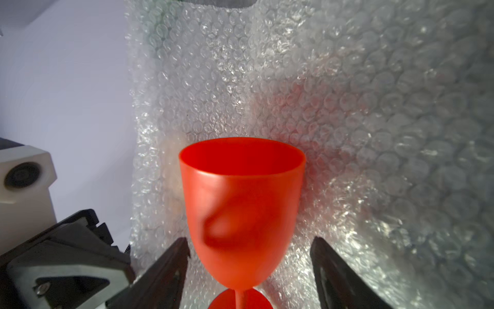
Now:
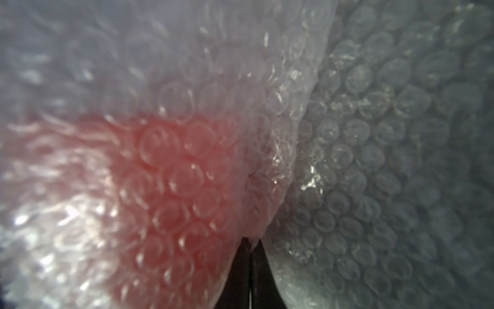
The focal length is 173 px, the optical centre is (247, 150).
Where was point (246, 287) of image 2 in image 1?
on the gripper
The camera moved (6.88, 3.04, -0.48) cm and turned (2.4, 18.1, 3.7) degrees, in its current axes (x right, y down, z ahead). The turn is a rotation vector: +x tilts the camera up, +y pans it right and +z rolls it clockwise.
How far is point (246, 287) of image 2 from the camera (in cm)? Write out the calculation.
Match in image 1: it moves with the camera, so can't triangulate
Depth ~ 6.4 cm
